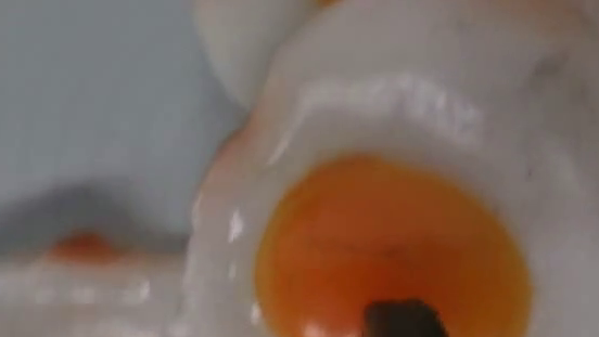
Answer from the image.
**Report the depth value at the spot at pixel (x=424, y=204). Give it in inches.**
Approximately 5.5 in

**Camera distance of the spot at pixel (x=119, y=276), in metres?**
Approximately 0.171 m

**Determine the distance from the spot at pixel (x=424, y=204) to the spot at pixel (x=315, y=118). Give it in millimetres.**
Approximately 20 mm

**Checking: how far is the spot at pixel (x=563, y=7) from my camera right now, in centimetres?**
Approximately 13.4 cm

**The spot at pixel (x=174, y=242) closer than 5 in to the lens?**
No

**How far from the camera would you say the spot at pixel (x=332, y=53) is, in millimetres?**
Approximately 142 mm

